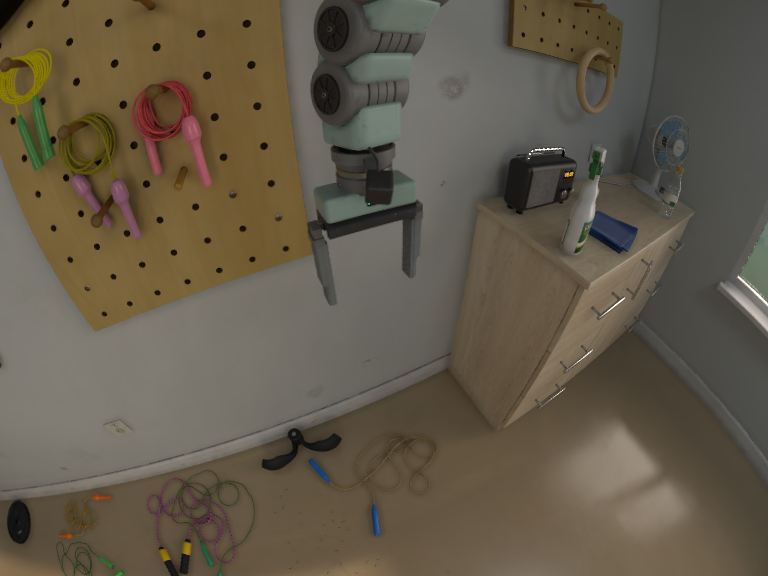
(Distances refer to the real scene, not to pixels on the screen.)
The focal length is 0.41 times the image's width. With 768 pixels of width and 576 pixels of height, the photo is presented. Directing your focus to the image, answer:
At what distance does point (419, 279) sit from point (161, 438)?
112.6cm

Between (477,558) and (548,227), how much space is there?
1.138m

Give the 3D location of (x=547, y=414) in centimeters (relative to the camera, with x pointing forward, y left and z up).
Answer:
(123.5, -74.2, -57.4)

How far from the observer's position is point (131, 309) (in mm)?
572

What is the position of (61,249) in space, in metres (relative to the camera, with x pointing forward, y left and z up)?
(0.409, 0.662, 0.079)

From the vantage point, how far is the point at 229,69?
41.1cm

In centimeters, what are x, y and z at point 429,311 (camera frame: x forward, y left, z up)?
(113.8, -16.4, -8.5)

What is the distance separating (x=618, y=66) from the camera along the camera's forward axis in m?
0.765

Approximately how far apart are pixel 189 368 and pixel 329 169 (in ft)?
2.230

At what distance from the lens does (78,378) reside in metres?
0.599

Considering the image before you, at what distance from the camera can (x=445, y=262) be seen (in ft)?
3.332

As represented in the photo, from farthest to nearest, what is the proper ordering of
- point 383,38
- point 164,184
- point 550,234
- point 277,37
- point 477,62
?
point 550,234, point 477,62, point 164,184, point 277,37, point 383,38

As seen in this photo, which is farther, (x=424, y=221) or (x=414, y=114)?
(x=424, y=221)

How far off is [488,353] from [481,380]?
0.167 metres

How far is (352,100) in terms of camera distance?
242 mm

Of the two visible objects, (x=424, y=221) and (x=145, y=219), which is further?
(x=424, y=221)

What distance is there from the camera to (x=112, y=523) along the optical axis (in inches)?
29.99

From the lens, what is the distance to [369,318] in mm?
1011

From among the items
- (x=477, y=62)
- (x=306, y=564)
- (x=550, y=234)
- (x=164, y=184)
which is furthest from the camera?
(x=306, y=564)

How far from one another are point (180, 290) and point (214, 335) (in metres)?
0.195

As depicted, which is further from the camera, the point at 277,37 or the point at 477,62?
the point at 477,62

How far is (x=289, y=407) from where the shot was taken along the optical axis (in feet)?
3.659

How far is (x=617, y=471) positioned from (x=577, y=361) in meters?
0.674
